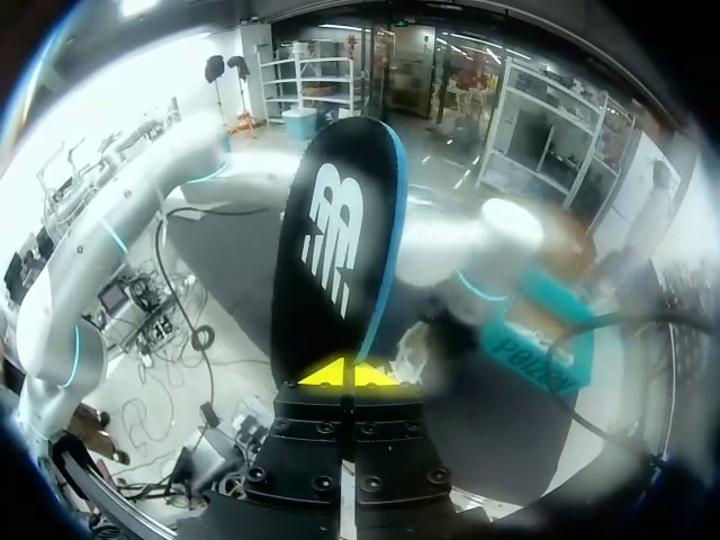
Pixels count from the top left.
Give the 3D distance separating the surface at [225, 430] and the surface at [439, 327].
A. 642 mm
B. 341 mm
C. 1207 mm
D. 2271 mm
C.
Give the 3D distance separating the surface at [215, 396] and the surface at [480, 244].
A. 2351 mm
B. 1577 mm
B.
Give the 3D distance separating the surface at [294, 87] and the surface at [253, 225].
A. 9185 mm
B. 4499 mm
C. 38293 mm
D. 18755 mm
B.
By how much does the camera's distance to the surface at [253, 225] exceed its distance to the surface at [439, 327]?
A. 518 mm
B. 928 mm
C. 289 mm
C.
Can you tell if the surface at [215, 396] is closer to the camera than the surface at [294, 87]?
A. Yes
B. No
A.
